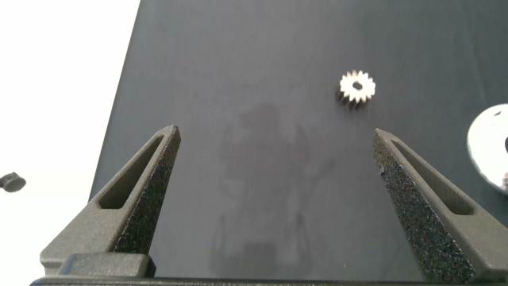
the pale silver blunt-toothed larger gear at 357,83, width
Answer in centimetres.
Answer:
4.9 centimetres
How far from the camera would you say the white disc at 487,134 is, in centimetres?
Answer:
36.5 centimetres
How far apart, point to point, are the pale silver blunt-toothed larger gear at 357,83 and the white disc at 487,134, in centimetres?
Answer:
19.7 centimetres
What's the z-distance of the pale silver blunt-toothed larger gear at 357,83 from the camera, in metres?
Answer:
0.378 metres
